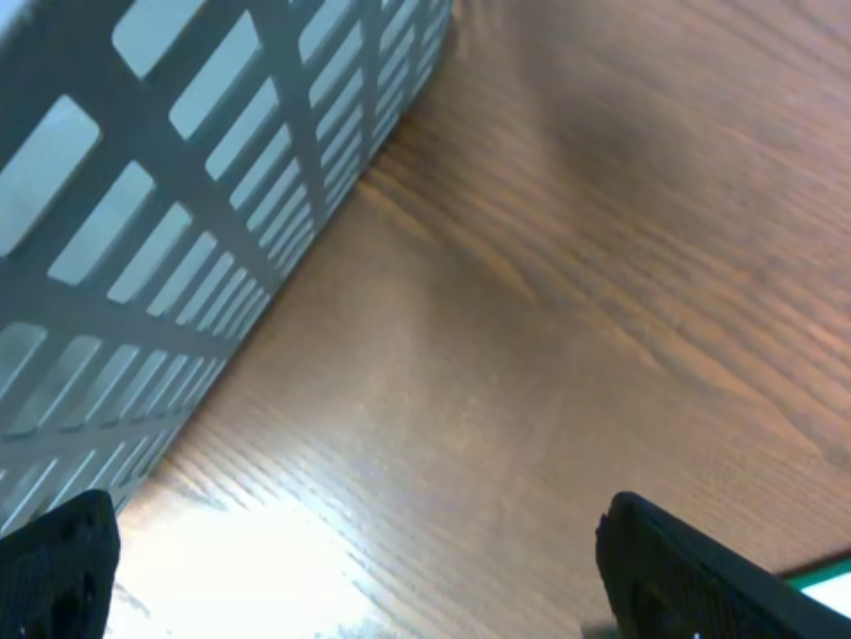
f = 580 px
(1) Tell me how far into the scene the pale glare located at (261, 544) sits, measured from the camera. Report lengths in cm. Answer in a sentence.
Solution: The pale glare located at (261, 544) lies at roughly 30.1 centimetres from the camera.
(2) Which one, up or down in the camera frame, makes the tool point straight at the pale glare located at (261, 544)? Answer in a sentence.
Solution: In the wrist camera image, pointing straight at the pale glare located at (261, 544) requires the gripper to move down.
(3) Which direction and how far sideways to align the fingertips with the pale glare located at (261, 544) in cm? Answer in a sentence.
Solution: In the left-right direction, the pale glare located at (261, 544) is displaced from the claw by 4.8 centimetres to the left.
